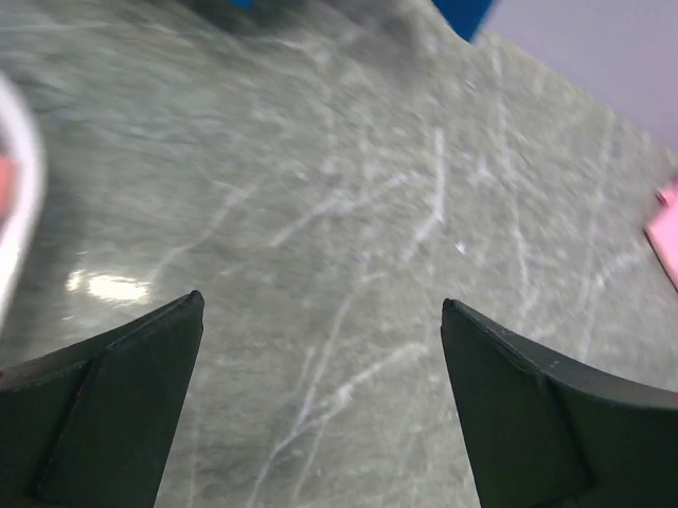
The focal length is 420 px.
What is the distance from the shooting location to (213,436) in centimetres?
27.7

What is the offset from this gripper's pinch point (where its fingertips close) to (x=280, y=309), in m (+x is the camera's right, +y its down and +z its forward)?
(-0.037, 0.022, 0.165)

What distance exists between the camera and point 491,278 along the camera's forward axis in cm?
42.4

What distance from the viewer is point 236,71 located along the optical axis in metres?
0.332

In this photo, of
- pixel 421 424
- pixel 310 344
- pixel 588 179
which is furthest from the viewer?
pixel 588 179

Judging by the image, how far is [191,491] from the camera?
26.5 centimetres

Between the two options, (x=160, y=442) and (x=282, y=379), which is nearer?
(x=160, y=442)

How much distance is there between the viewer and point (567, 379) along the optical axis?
77 mm

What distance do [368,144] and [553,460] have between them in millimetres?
338

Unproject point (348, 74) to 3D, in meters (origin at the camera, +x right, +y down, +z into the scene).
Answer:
(0.010, -0.169, 0.384)

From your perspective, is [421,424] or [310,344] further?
[421,424]

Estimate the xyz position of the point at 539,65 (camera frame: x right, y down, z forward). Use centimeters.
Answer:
(26.4, -25.0, 53.5)

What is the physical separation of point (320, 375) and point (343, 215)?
133mm

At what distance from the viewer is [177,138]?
0.301 metres

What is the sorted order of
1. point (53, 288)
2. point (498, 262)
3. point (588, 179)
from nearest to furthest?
point (53, 288), point (498, 262), point (588, 179)

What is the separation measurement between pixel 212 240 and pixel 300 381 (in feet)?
0.404

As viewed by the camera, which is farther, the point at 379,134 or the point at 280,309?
the point at 379,134

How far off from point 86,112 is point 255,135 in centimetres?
11.7

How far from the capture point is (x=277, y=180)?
331mm

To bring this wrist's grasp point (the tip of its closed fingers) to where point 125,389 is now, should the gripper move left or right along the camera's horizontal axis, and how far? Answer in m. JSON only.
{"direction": "left", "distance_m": 0.044}

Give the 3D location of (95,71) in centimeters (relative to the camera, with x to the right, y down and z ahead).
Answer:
(-16.6, -12.8, 28.2)

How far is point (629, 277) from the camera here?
546 mm

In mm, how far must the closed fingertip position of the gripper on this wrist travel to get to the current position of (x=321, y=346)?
183

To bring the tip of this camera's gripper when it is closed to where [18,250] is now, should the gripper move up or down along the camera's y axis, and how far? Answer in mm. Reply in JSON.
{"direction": "up", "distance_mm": 20}

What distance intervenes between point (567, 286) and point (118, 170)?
47.3cm

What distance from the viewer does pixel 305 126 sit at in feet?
1.158
